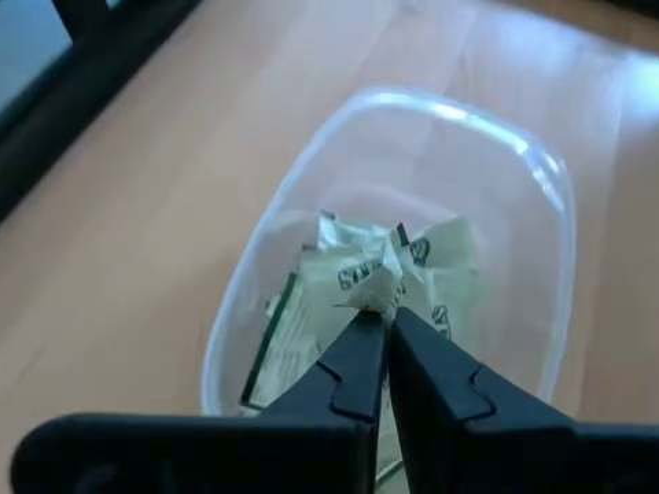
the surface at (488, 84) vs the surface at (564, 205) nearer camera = surface at (564, 205)
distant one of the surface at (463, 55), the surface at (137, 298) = surface at (463, 55)
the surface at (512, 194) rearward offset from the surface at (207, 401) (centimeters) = 5.9
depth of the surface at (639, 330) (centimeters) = 18.9
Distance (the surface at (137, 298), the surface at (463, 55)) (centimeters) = 21.6
